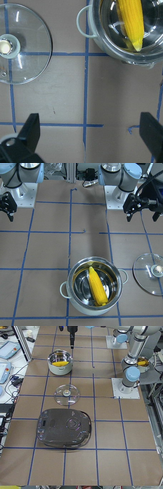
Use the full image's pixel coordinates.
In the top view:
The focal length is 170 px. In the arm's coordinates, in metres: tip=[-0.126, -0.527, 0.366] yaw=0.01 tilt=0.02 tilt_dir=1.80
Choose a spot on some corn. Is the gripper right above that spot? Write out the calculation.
Corn: pixel (132, 16)
Spot straight below the gripper: (84, 67)
Offset right in the image: about 0.114 m
Offset up in the image: about 0.133 m
Image right, in the arm's axes = (cos(yaw), sin(yaw)) = (cos(0.01), sin(0.01)) = (1.000, 0.010)
Image up, in the arm's axes = (-sin(yaw), cos(yaw)) = (-0.010, 1.000)
Move = offset right * image right + offset up * image up = 0.114 * (1.000, 0.010) + 0.133 * (-0.010, 1.000) = (0.113, 0.134) m
New position = tip + move = (-0.126, -0.527) + (0.113, 0.134) = (-0.013, -0.393) m
Distance to move = sqrt(0.113^2 + 0.134^2) = 0.175 m
Lined up (within 0.02 m)? 0.175 >= 0.02, so no
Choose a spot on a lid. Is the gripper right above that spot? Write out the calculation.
Lid: pixel (12, 43)
Spot straight below the gripper: (84, 67)
Offset right in the image: about -0.198 m
Offset up in the image: about 0.076 m
Image right, in the arm's axes = (cos(yaw), sin(yaw)) = (cos(0.01), sin(0.01)) = (1.000, 0.010)
Image up, in the arm's axes = (-sin(yaw), cos(yaw)) = (-0.010, 1.000)
Move = offset right * image right + offset up * image up = -0.198 * (1.000, 0.010) + 0.076 * (-0.010, 1.000) = (-0.199, 0.074) m
New position = tip + move = (-0.126, -0.527) + (-0.199, 0.074) = (-0.325, -0.453) m
Distance to move = sqrt((-0.199)^2 + 0.074^2) = 0.212 m
Lined up (within 0.02 m)? 0.212 >= 0.02, so no
